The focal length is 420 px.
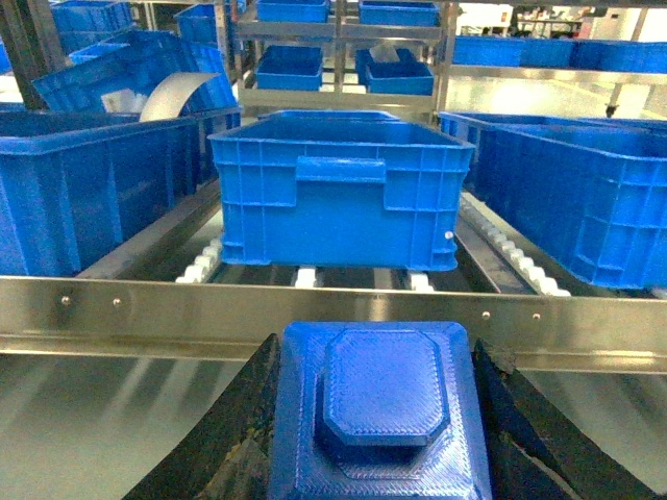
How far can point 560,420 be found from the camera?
71 mm

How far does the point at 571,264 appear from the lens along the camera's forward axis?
555 mm

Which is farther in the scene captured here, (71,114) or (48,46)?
(48,46)

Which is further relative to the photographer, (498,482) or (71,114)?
(71,114)

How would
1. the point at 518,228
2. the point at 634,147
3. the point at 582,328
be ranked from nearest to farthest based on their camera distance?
the point at 582,328 < the point at 518,228 < the point at 634,147

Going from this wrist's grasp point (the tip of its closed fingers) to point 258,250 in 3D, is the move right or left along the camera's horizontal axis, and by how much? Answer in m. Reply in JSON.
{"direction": "left", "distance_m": 0.115}

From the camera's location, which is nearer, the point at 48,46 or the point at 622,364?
the point at 622,364

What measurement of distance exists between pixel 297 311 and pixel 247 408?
39.4 centimetres

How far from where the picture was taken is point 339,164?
18.71 inches

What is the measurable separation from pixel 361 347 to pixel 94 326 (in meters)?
0.493

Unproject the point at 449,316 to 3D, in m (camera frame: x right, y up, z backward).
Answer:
(0.119, -0.061, -0.470)

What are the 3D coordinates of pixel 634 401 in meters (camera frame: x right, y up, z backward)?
(0.581, -0.281, -0.835)

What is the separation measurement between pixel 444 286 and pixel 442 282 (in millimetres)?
11

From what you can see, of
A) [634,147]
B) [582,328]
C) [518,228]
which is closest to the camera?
[582,328]

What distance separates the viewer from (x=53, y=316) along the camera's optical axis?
0.468 m

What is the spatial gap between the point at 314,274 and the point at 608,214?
0.361m

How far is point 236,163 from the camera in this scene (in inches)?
19.12

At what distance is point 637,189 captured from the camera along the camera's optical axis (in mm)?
471

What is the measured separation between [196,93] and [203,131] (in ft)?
0.284

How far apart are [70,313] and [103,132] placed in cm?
22.1

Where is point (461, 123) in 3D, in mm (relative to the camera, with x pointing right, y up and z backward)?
(294, 344, -1045)

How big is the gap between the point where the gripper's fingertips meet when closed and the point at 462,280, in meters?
0.479

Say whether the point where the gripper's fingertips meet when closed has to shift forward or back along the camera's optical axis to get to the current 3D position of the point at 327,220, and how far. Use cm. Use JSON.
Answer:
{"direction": "forward", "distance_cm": 41.9}

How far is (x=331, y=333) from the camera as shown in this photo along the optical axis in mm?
83

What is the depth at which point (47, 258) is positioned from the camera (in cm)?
45.5

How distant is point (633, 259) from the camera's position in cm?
50.8

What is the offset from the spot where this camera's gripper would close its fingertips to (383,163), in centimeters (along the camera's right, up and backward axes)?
(3.7, 13.4, -37.7)
